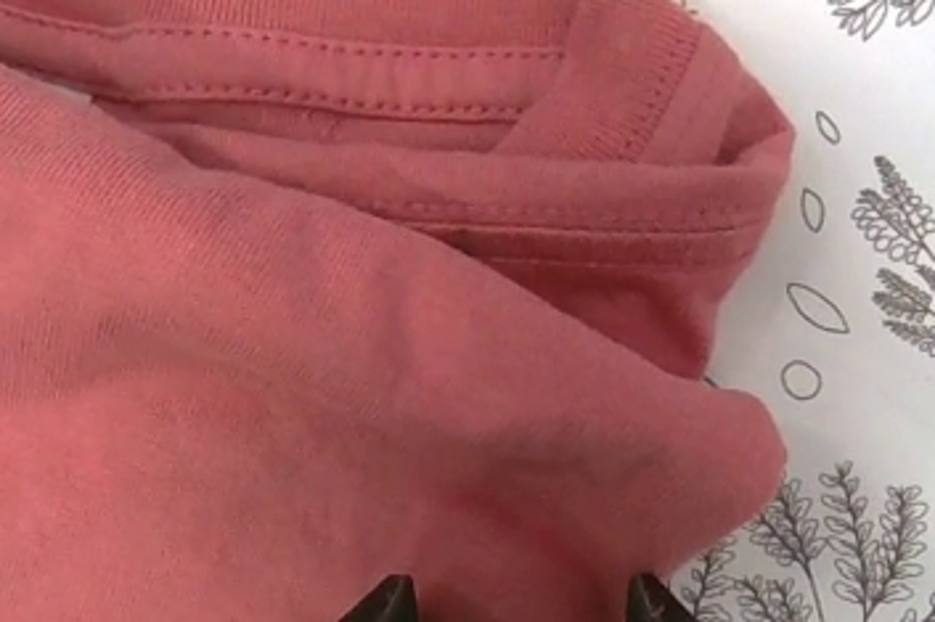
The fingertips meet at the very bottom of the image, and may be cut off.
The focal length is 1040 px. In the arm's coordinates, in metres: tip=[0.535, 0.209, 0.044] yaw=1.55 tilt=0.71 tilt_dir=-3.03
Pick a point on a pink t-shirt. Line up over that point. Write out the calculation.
Pink t-shirt: at (83, 393)
Spot straight below the gripper: (518, 598)
Gap right in the image ≈ -0.060 m
Gap up in the image ≈ 0.030 m
Image right, in the arm's axes = (cos(yaw), sin(yaw)) = (cos(1.55), sin(1.55)) = (0.021, 1.000)
Image up, in the arm's axes = (-sin(yaw), cos(yaw)) = (-1.000, 0.021)
Move = gap right × image right + gap up × image up = -0.060 × (0.021, 1.000) + 0.030 × (-1.000, 0.021) = (-0.031, -0.059) m
Target = tip + move = (0.535, 0.209) + (-0.031, -0.059) = (0.504, 0.150) m
Distance to move = √((-0.031)² + (-0.059)²) = 0.067 m
Already lined up (within 0.02 m)? 0.067 ≥ 0.02, so no
